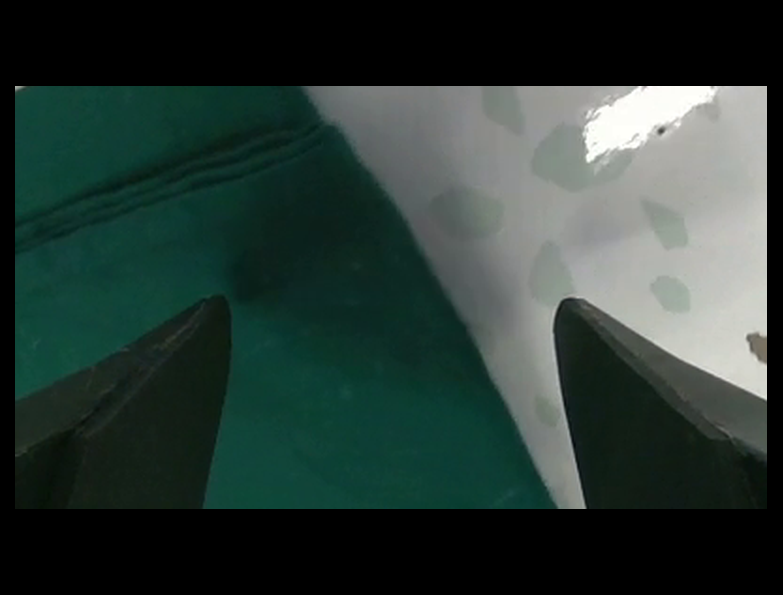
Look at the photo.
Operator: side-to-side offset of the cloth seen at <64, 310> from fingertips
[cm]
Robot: left by 7.6 cm
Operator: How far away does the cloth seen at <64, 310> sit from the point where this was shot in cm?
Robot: 17.0 cm
